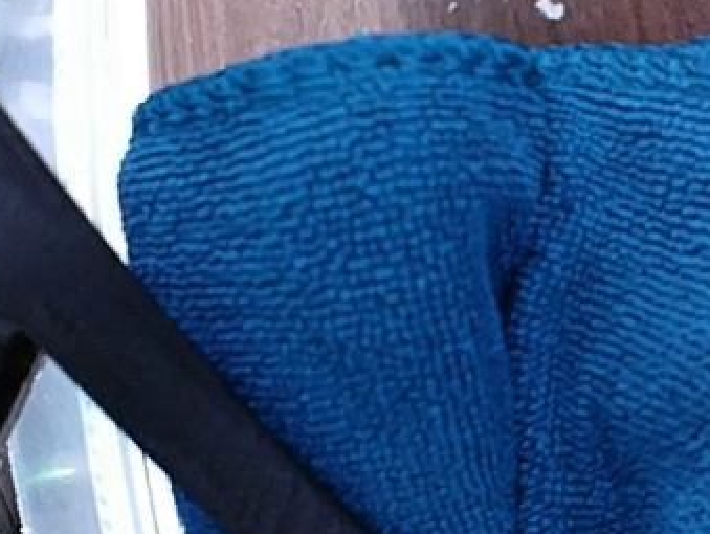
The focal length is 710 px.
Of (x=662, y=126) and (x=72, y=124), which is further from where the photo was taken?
(x=72, y=124)

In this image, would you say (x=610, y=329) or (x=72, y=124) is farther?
(x=72, y=124)

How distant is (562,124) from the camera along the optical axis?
0.076m

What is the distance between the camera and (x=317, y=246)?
6.6cm

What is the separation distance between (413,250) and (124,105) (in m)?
0.198

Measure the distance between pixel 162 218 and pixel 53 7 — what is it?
33.2 centimetres

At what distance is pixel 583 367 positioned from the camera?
74 mm

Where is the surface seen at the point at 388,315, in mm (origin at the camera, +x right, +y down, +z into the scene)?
(3, 5, 68)

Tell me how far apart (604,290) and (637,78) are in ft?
0.076

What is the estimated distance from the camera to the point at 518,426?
0.255ft

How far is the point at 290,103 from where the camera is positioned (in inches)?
2.62

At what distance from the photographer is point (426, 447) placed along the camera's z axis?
71mm

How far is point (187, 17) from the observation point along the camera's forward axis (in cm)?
19.0

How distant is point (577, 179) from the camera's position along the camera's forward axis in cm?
7.5

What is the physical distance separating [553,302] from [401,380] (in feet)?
0.066

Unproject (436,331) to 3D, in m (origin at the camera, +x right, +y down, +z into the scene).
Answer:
(0.008, 0.006, 0.069)

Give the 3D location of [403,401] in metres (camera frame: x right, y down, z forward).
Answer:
(0.005, 0.013, 0.070)

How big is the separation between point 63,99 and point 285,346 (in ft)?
0.969

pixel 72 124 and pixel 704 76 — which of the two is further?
pixel 72 124

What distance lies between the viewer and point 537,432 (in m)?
0.077

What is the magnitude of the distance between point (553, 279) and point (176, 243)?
0.132 feet
